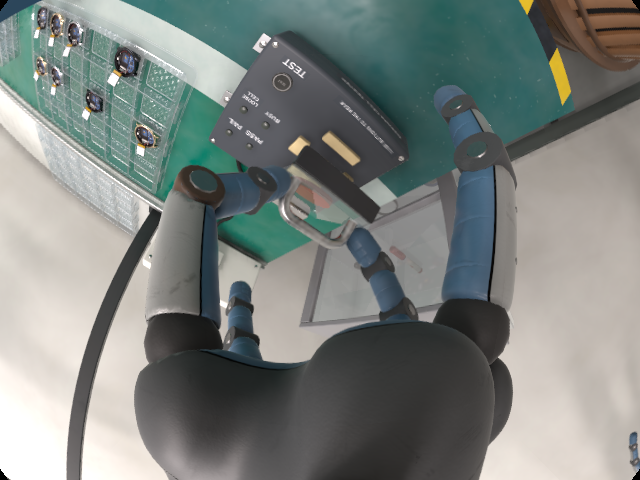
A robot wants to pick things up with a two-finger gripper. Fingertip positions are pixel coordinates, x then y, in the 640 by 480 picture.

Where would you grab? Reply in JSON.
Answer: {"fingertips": [[90, 83], [97, 116]]}

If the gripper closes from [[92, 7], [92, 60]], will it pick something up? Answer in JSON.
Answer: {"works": false, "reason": "misses"}

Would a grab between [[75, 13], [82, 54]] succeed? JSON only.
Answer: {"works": true}

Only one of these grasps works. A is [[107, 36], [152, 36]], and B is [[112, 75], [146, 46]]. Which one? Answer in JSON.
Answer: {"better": "B", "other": "misses"}

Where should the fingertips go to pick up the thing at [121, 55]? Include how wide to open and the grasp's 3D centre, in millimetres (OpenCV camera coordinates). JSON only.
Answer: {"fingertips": [[121, 37], [138, 83]], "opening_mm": 71, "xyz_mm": [-235, -221, 163]}

